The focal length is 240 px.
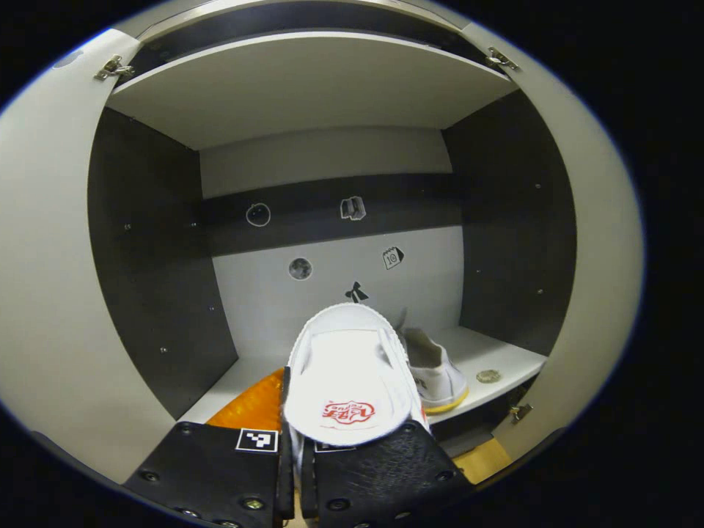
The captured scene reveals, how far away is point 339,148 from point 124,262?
0.390 meters

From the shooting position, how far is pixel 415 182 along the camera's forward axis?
0.413 m

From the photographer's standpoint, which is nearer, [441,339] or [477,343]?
[477,343]

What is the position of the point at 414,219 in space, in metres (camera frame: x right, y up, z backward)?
(0.121, 0.094, -0.425)

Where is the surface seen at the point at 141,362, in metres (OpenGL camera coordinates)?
(-0.201, -0.114, -0.139)

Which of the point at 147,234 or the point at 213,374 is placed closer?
the point at 147,234

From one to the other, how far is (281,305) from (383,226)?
0.824 feet

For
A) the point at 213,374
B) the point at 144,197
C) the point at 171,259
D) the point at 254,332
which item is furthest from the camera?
the point at 254,332

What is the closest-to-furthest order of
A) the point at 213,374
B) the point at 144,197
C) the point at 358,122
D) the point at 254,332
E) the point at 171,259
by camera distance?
the point at 144,197 < the point at 171,259 < the point at 213,374 < the point at 358,122 < the point at 254,332

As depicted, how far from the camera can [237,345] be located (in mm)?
419

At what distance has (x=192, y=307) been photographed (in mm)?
283

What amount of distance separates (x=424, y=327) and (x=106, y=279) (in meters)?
0.533

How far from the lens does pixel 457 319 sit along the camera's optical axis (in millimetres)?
486

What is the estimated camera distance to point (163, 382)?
0.166 m

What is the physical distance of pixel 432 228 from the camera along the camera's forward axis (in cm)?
43.4

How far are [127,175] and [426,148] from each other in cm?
49.1

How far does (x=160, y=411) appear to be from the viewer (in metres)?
0.136

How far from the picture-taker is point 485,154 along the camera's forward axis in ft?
1.011

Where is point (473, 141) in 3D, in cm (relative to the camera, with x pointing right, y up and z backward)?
(23.1, 24.3, -32.3)

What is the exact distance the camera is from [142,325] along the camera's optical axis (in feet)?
0.528

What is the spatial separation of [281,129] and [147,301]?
375 mm

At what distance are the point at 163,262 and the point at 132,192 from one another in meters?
0.113

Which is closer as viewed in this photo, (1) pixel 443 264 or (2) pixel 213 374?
(2) pixel 213 374
